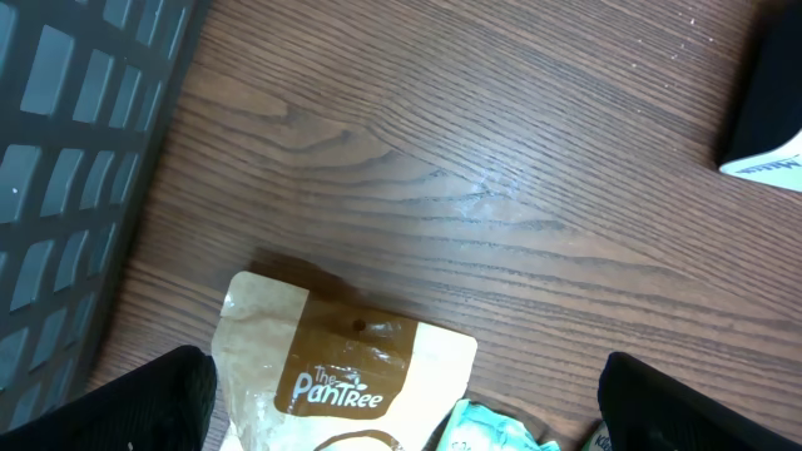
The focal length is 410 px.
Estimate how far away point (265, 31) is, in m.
0.237
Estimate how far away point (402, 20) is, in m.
0.242
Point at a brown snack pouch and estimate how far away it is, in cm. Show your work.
Location: (343, 375)
Opposite edges: (212, 351), (443, 418)
Size in pixels = √((443 - 212)² + (418 - 351)²) = 241 px
Real size ≈ 14.3 cm
Distance from the camera = focal length · real size / size in pixels = 410 · 14.3 / 241 = 24.3 cm
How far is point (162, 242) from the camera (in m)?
0.246
